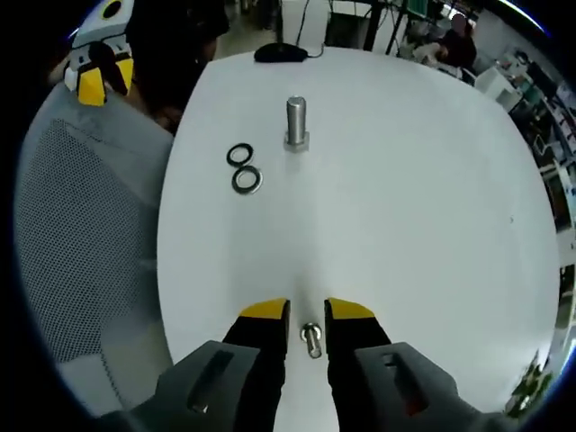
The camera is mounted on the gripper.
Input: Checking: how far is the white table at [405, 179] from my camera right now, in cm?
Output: It's 21.5 cm away.
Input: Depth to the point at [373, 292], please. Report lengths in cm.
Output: The camera is 17.4 cm from the point at [373, 292].
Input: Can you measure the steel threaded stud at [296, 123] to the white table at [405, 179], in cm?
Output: Roughly 15.2 cm.
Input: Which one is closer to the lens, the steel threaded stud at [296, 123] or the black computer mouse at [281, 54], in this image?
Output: That's the steel threaded stud.
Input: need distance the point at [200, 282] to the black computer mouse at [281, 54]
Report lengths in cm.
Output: Around 42.4 cm.
